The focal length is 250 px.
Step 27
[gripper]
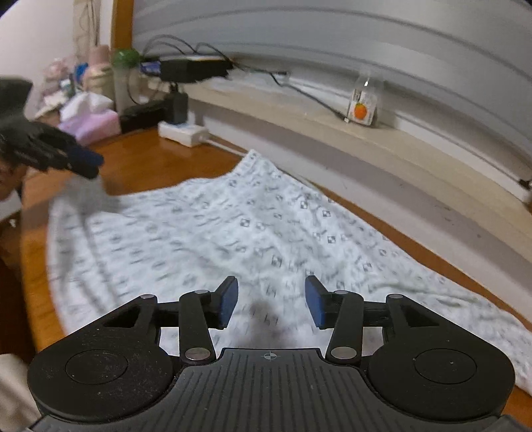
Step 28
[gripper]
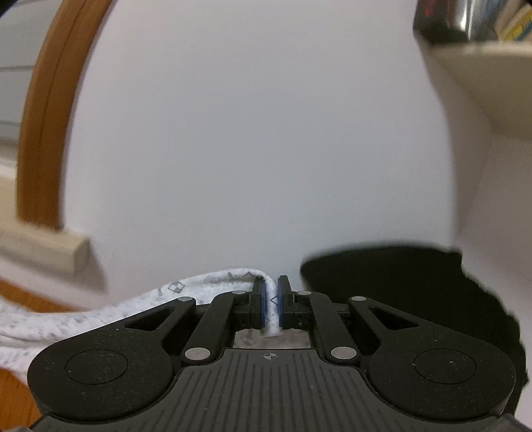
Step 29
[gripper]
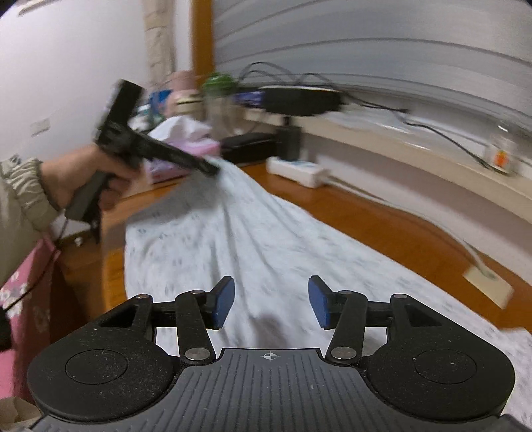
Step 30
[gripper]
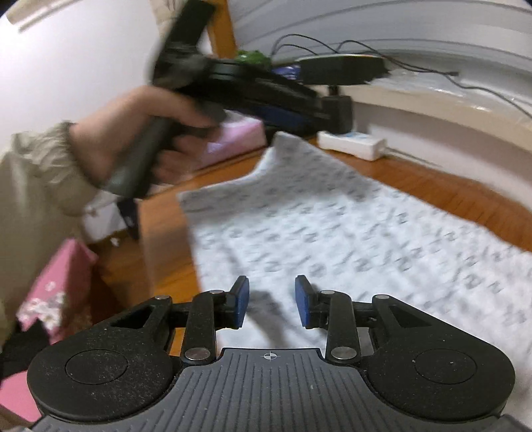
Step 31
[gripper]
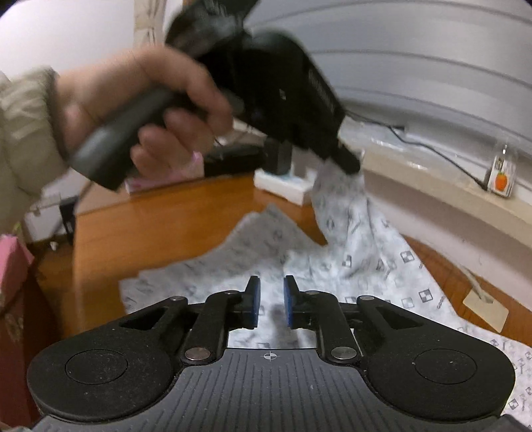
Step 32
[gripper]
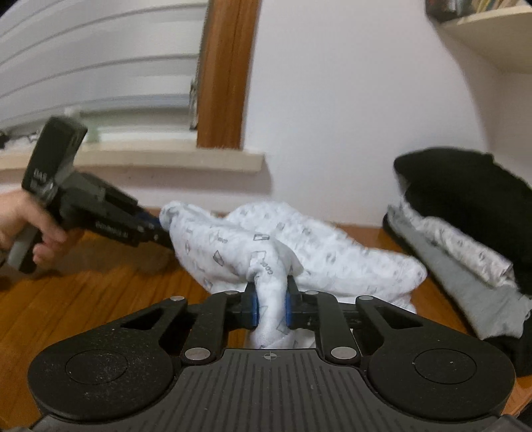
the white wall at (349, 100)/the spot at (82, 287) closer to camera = The spot at (82, 287)
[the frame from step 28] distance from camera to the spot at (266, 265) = 29.5 cm
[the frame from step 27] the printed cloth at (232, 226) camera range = 25.7 cm
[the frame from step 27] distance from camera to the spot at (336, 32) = 31.8 cm
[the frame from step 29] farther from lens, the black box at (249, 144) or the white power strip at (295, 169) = The black box
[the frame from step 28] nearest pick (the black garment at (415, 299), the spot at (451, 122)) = The black garment at (415, 299)
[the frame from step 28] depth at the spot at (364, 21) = 21.2 cm
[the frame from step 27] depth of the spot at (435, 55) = 23.6 cm
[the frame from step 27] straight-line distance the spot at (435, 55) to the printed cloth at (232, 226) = 36.9 cm
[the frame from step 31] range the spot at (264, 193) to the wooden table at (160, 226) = 21.0 cm
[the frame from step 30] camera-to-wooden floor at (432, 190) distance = 27.2 cm
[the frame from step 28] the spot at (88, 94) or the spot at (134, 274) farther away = The spot at (134, 274)
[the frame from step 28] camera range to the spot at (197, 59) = 19.1 cm
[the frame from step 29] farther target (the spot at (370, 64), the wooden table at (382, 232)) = The spot at (370, 64)
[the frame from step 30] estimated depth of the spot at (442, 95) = 26.1 cm
